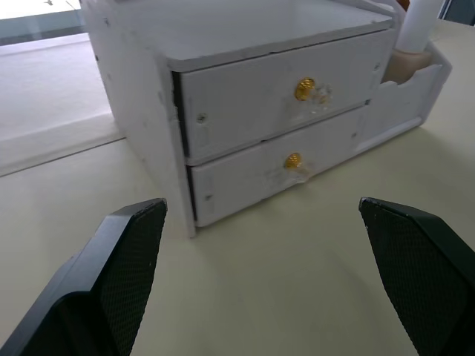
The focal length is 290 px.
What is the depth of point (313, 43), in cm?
16.8
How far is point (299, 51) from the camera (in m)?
0.164
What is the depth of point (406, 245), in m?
0.076
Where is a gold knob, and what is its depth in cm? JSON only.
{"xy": [306, 85], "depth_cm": 17.5}
